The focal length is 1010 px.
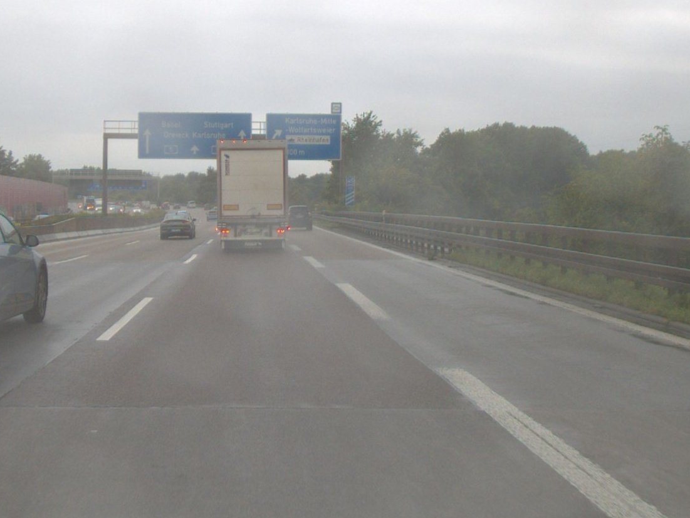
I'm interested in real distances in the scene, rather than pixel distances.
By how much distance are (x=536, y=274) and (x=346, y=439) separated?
15.4 meters

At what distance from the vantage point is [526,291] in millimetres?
19809

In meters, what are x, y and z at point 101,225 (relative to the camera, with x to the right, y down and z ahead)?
(-19.21, -2.48, 78.66)

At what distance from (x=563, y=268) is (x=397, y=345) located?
11030 millimetres

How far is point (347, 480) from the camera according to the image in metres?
5.90

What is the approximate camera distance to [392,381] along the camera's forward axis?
923 centimetres

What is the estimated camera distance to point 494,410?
8162mm

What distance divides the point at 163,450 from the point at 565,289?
13833 mm

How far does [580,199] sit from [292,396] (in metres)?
26.8

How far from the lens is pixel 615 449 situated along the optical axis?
6.95m

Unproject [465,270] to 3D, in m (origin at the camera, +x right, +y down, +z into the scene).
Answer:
(3.01, 0.27, 25.85)

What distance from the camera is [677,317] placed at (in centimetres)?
1454

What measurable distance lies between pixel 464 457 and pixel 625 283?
504 inches

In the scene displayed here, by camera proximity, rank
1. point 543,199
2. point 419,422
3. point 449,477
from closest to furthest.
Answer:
point 449,477, point 419,422, point 543,199

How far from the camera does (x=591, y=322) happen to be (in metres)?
14.7

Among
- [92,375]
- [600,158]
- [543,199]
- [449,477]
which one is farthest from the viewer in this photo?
[543,199]

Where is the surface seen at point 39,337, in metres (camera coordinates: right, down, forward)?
(-3.79, 0.93, 12.40)

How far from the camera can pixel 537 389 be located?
9.15 metres

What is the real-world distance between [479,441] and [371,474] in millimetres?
1218

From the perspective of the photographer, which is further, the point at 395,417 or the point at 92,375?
the point at 92,375

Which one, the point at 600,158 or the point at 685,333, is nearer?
the point at 685,333

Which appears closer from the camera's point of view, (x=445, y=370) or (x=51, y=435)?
(x=51, y=435)

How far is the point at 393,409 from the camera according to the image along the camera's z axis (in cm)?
804
